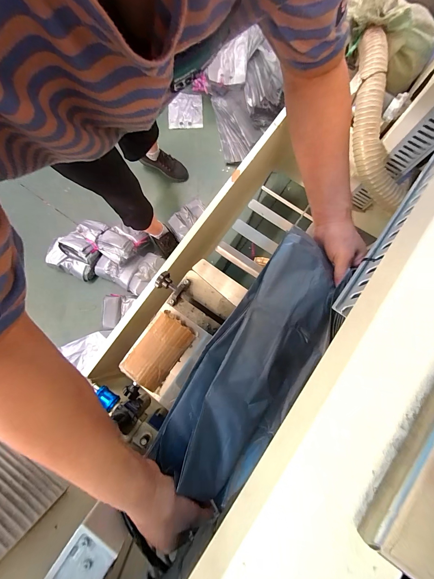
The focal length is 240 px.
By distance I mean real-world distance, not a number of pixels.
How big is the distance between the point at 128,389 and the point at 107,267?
0.670 m

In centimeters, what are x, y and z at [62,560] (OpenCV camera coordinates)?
(-14.3, 25.1, 22.4)

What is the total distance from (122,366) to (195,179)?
100.6 centimetres

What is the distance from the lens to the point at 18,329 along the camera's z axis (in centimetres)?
21.6

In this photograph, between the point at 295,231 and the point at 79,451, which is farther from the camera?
the point at 295,231

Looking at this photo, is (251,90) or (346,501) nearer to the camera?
(346,501)

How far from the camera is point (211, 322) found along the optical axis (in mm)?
598

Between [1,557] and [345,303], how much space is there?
17.59 inches

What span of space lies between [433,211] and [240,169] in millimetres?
637

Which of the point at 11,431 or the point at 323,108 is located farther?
the point at 323,108

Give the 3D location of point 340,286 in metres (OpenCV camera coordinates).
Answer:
(0.162, -0.004, 0.315)

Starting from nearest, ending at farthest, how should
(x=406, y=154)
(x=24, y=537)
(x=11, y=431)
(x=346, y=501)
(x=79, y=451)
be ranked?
1. (x=346, y=501)
2. (x=11, y=431)
3. (x=79, y=451)
4. (x=24, y=537)
5. (x=406, y=154)

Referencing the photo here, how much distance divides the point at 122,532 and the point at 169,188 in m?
1.210

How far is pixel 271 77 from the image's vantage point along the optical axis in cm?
108.5

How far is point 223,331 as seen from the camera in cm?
33.1

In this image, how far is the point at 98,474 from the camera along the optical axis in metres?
0.213

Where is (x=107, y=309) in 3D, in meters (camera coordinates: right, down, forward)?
(-0.455, 0.084, 1.001)

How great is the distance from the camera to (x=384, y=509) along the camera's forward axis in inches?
4.88

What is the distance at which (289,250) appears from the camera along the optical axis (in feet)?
1.075

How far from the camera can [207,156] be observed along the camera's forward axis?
125.3 centimetres

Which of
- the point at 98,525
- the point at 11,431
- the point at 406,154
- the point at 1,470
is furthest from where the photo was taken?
the point at 406,154

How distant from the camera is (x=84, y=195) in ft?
4.041

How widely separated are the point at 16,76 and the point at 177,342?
0.425 meters
